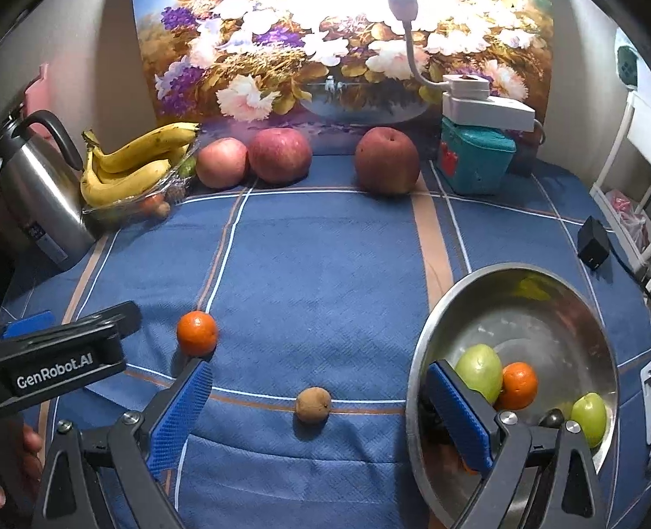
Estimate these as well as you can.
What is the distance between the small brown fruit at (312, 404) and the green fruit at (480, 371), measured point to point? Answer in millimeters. 114 mm
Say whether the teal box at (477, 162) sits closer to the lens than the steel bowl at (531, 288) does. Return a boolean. False
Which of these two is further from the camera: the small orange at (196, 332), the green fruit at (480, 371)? The small orange
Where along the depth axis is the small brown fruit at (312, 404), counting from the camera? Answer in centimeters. 15.6 cm
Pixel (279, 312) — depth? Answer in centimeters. 21.7 cm
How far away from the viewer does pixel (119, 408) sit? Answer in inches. 6.4 in
